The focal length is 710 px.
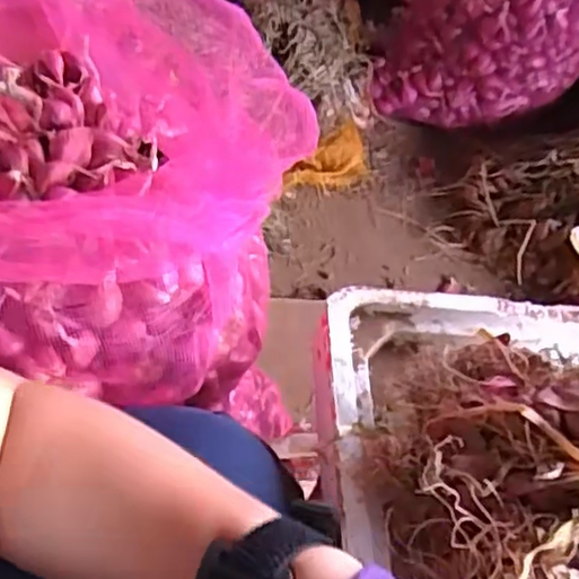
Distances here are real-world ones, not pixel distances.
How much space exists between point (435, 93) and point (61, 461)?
1.066m

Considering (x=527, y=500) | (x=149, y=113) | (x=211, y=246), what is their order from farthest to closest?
1. (x=149, y=113)
2. (x=211, y=246)
3. (x=527, y=500)

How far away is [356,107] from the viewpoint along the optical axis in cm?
121.0

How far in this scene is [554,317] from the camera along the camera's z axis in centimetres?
50.0

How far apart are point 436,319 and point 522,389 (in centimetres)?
11.1

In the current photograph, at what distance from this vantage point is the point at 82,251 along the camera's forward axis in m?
0.430

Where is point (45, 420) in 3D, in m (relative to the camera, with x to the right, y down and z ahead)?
(-0.112, 0.060, 0.320)

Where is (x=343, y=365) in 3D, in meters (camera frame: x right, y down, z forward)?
(0.032, 0.046, 0.436)

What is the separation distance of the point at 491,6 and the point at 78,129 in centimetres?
84.2

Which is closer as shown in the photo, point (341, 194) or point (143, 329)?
point (143, 329)

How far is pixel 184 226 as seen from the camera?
1.276 feet

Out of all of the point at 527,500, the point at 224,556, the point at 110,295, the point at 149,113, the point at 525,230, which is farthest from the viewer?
the point at 525,230

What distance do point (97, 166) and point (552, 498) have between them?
13.71 inches

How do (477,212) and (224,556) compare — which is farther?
(477,212)

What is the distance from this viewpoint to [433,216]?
3.791 feet

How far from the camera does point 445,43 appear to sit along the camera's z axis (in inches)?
47.57

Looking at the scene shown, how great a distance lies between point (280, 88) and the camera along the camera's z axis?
0.404 metres

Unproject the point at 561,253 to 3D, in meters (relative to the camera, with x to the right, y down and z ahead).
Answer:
(0.400, -0.052, 1.090)

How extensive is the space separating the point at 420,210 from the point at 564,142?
23.9 cm

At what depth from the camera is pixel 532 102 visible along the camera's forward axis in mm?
1205

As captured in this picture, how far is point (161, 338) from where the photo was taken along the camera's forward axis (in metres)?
0.461

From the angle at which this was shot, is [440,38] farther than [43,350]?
Yes

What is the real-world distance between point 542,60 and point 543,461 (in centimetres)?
95.9
